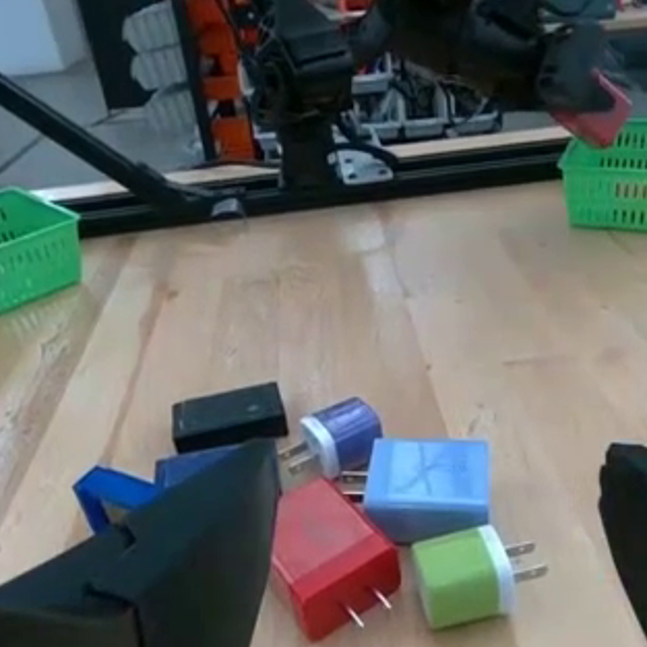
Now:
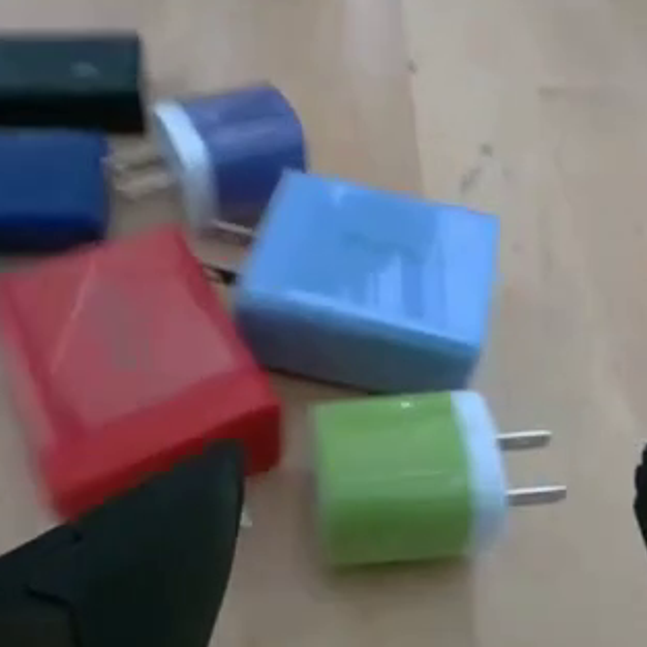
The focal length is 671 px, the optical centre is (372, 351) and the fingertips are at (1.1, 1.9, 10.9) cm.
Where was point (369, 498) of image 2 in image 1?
[443, 586]
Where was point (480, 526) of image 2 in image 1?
[503, 593]
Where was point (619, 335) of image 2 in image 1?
[571, 491]
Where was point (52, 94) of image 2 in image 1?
[242, 424]
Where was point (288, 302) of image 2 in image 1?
[389, 503]
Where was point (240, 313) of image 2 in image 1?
[367, 513]
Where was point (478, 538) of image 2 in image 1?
[504, 600]
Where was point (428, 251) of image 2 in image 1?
[455, 464]
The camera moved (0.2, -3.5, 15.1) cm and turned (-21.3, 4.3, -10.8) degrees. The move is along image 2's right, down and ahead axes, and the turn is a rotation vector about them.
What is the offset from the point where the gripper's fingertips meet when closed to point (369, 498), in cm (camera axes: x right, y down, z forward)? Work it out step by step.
Same point in image 1: (443, 586)
Lens distortion: small
Corrected for the turn = (443, 586) rotated by (21.3, -4.3, 10.8) degrees = (370, 332)
Shift in y = 332 - 498 = -166 px
Pixels from centre = 332 - 351 = -19 px
Depth = (focal length · move down - pixels from centre · move ahead) / shift = (671 · (-3.5) - (-19) · 15.1) / (-166) = (-2348.5 - (-286.9)) / (-166) = -2061.6 / (-166) = 12.4 cm
Right of the camera = (x - centre x) · depth / focal length = (369 - 372) · 12.4 / 671 = -0.1 cm
Down from the camera = (y - centre y) · depth / focal length = (498 - 351) · 12.4 / 671 = 2.7 cm
Offset = (right, down, depth) - fingertips = (-0.1, 2.7, 12.4) - (1.1, 1.9, 10.9) = (-1.2, 0.8, 1.5) cm
If I closed now, would that point be between the fingertips? maybe
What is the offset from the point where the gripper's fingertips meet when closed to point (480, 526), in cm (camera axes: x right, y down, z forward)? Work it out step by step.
Same point in image 1: (503, 593)
Lens distortion: small
Corrected for the turn = (503, 593) rotated by (21.3, -4.3, 10.8) degrees = (423, 348)
Shift in y = 348 - 526 = -178 px
Pixels from centre = 348 - 351 = -3 px
Depth = (focal length · move down - pixels from centre · move ahead) / shift = (671 · (-3.5) - (-3) · 15.1) / (-178) = (-2348.5 - (-45.3)) / (-178) = -2303.2 / (-178) = 12.9 cm
Right of the camera = (x - centre x) · depth / focal length = (480 - 372) · 12.9 / 671 = 2.1 cm
Down from the camera = (y - centre y) · depth / focal length = (526 - 351) · 12.9 / 671 = 3.4 cm
Offset = (right, down, depth) - fingertips = (2.1, 3.4, 12.9) - (1.1, 1.9, 10.9) = (1.0, 1.5, 2.0) cm
If I closed now, would that point be between the fingertips? no
